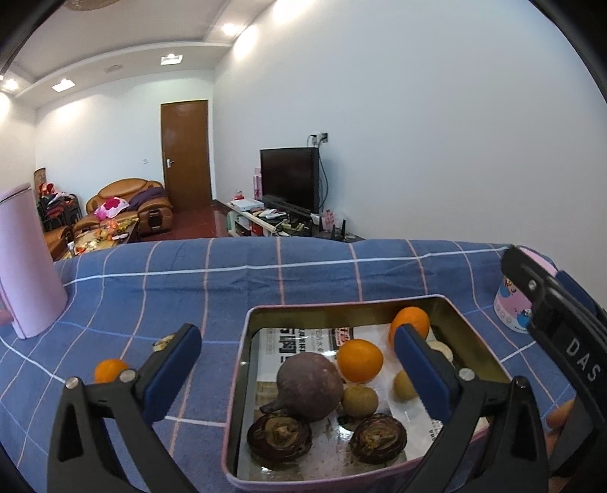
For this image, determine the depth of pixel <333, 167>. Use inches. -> approximately 57.5 in
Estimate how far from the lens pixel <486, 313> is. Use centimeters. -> approximately 23.7 cm
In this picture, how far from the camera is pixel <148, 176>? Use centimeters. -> approximately 322.1 cm
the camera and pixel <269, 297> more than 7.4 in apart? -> yes
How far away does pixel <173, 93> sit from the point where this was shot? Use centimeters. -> approximately 288.7 cm
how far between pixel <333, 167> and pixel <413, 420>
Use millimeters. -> approximately 1530 mm
